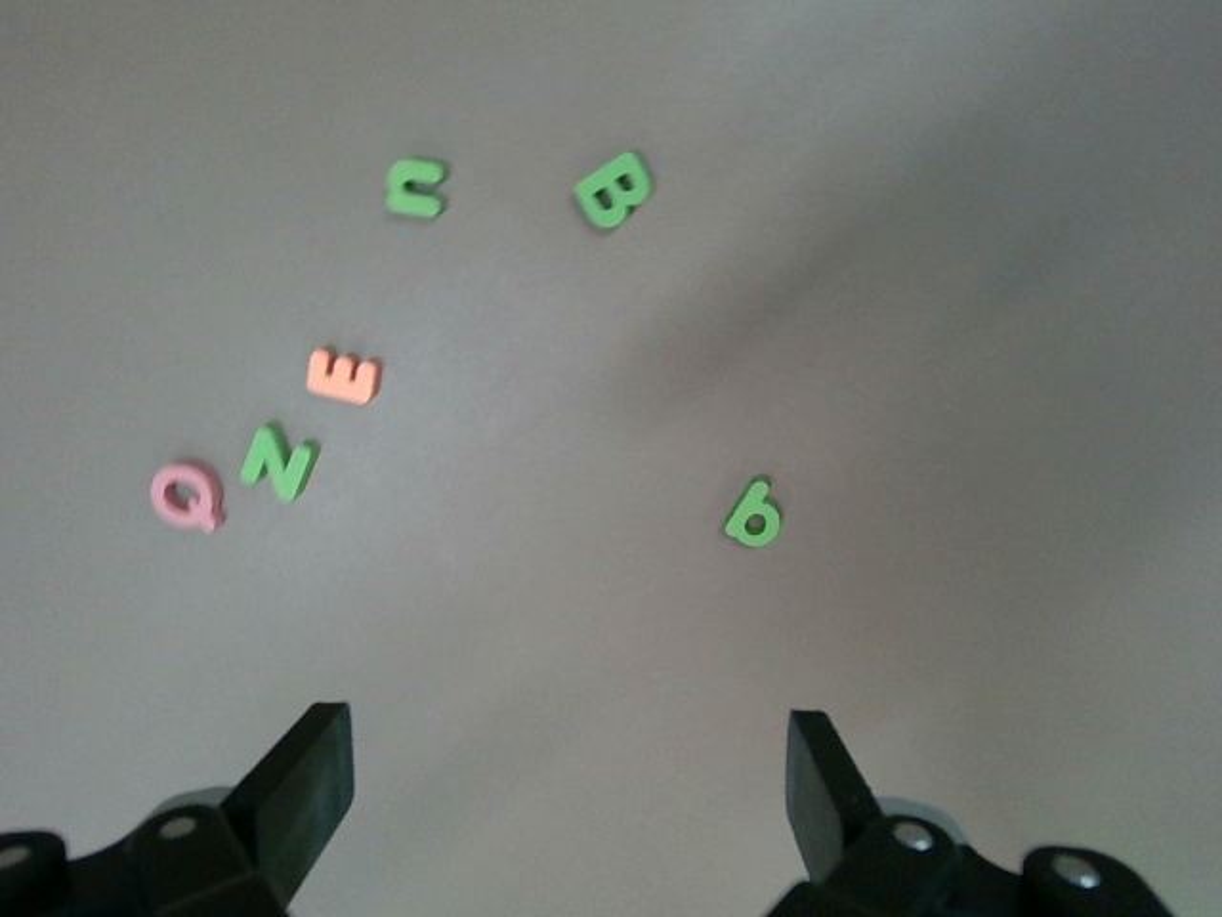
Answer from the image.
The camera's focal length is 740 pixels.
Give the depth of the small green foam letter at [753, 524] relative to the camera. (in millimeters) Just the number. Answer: 378
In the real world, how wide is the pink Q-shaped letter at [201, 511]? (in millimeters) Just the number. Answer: 36
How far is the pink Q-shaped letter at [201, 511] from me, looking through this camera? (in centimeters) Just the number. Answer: 38.1
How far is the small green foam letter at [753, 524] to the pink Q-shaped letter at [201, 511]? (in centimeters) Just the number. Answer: 28.5
